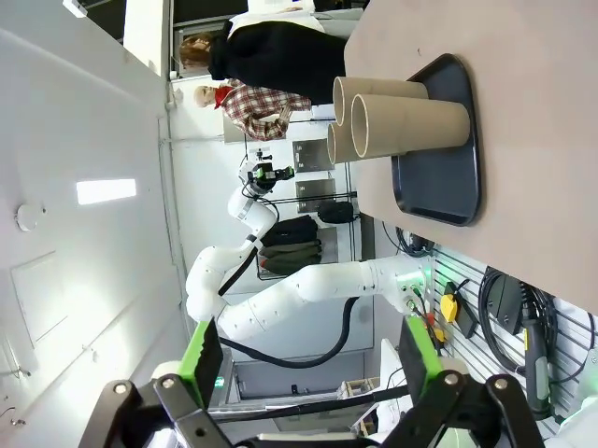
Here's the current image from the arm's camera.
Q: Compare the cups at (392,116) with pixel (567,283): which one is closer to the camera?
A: pixel (567,283)
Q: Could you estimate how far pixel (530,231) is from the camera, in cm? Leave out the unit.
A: 33.9
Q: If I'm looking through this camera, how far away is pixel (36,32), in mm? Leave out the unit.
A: 1597
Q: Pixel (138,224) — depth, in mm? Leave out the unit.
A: 3324
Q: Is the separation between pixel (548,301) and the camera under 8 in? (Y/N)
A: N
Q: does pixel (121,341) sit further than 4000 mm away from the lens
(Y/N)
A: N
